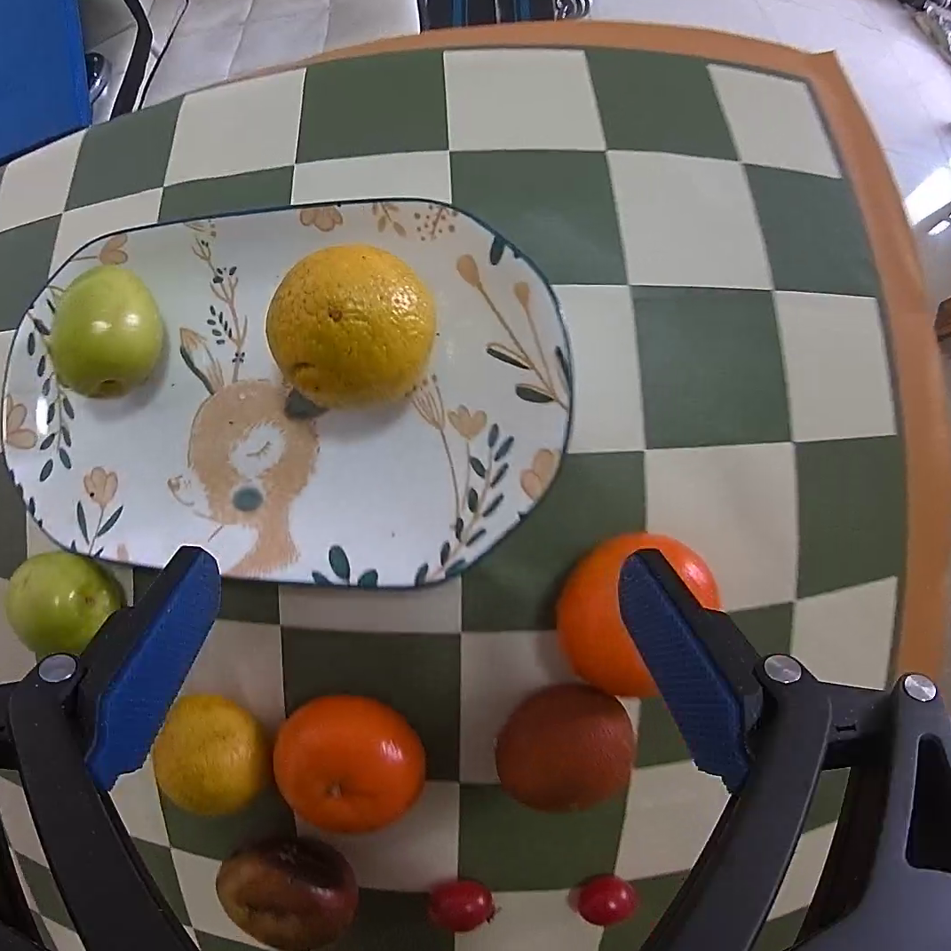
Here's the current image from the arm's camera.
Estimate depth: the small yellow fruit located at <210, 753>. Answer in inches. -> 7.0 inches.
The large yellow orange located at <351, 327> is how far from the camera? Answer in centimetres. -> 18.1 centimetres.
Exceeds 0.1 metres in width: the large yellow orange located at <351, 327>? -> No.
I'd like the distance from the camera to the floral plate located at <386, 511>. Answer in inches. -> 8.7 inches.
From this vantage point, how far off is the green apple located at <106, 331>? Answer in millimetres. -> 202 millimetres.
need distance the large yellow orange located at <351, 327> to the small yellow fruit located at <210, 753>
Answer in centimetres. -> 17.8 centimetres.
